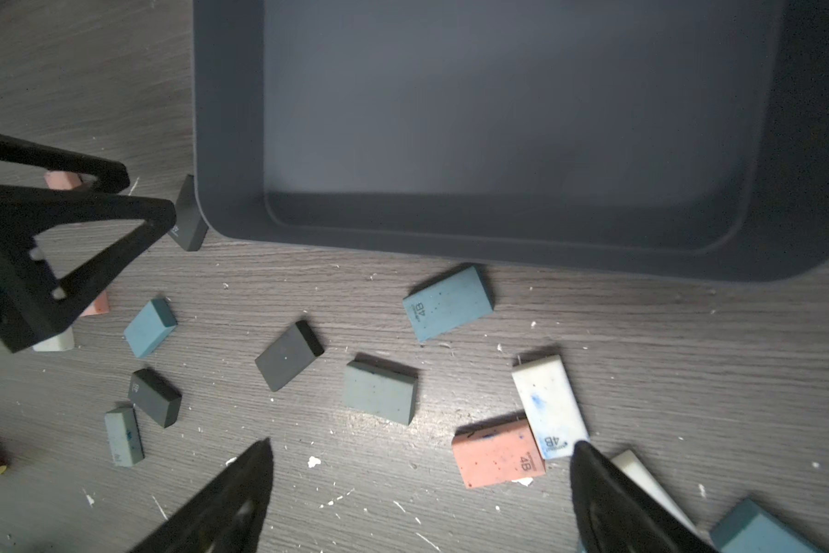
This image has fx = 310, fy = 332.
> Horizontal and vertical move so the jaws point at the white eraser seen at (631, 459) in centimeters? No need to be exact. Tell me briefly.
The move is 10 cm right and 5 cm down.
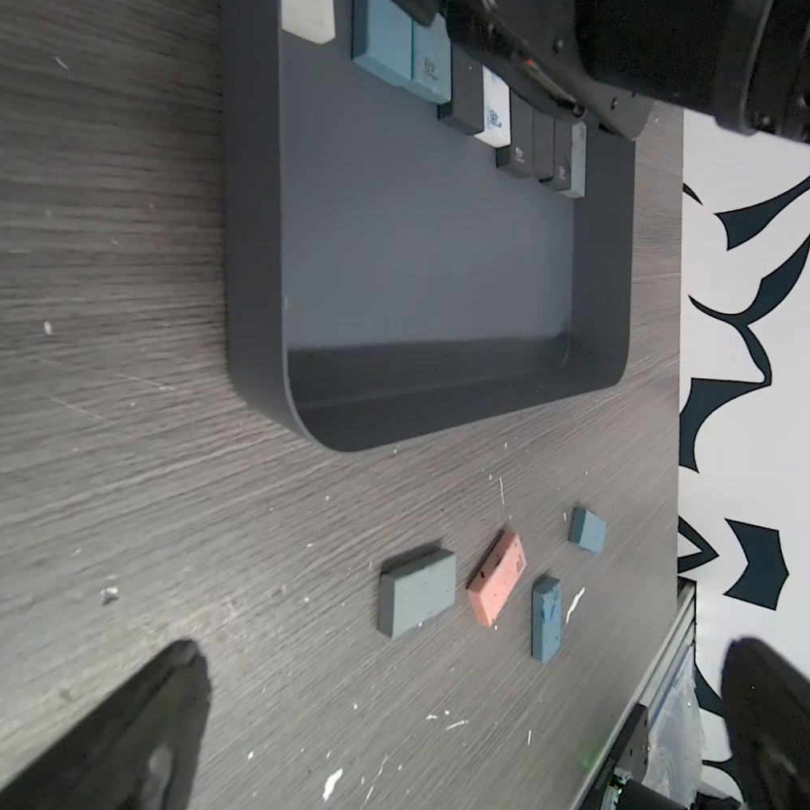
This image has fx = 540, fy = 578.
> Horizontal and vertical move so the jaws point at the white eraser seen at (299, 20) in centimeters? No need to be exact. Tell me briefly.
The move is 5 cm left and 10 cm up.
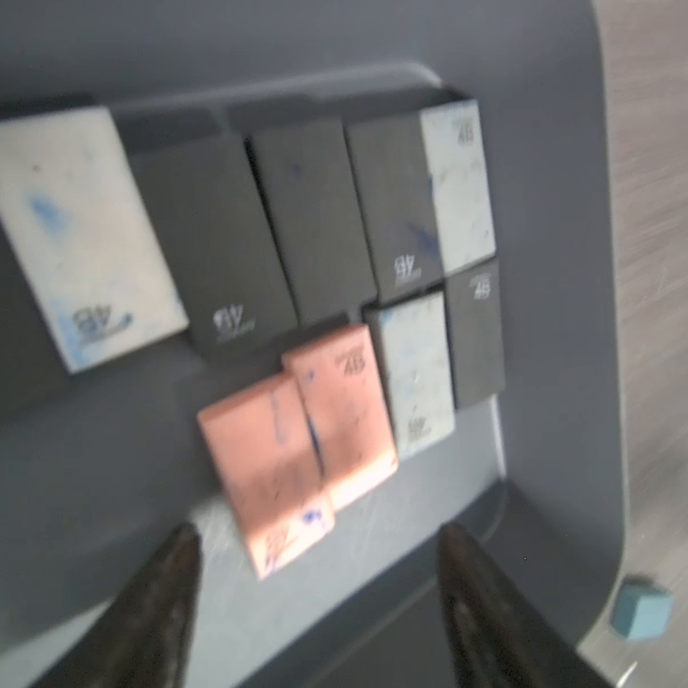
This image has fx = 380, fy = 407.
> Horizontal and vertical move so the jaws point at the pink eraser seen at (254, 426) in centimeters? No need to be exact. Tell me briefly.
The move is 1 cm left and 3 cm up.
